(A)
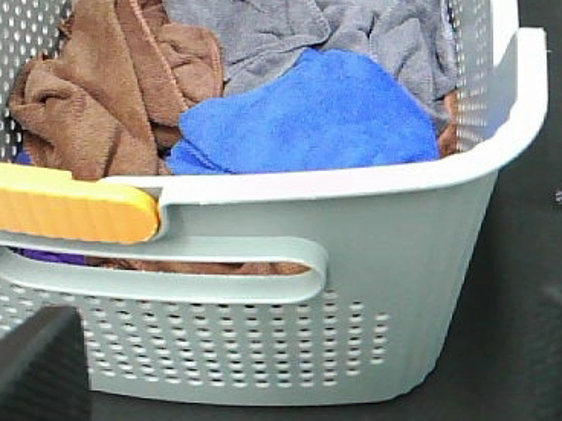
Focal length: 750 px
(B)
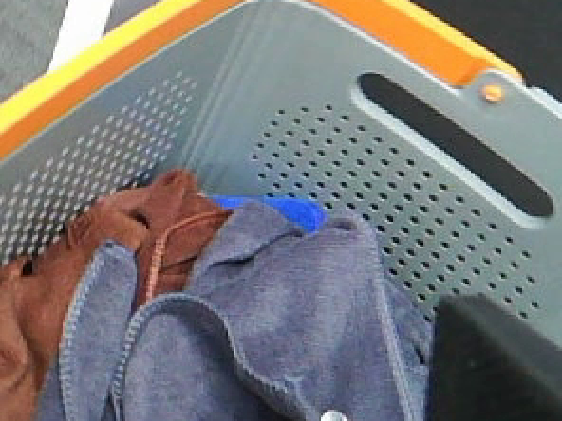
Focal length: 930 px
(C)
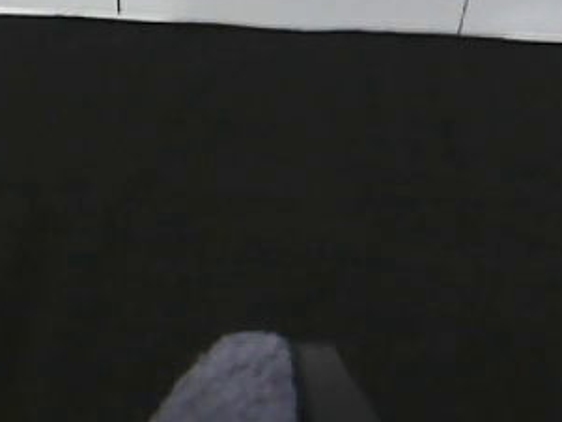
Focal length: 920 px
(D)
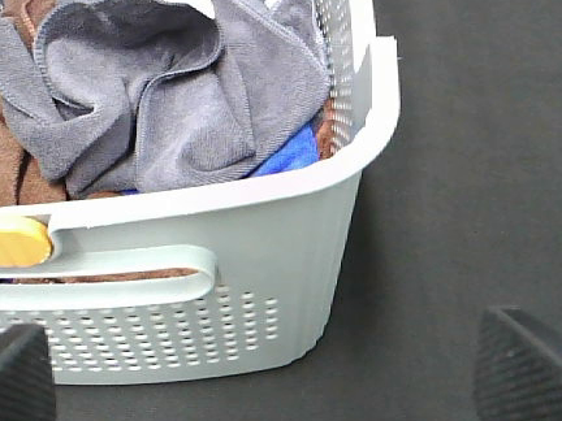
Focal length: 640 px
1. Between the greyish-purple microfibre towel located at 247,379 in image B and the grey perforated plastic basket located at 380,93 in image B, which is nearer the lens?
greyish-purple microfibre towel
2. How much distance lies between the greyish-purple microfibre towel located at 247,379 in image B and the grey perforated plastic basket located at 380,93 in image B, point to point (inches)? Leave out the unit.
7.8
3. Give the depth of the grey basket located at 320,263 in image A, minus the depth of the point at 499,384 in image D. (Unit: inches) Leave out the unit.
5.6
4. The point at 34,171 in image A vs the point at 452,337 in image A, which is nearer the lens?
point at 34,171 in image A
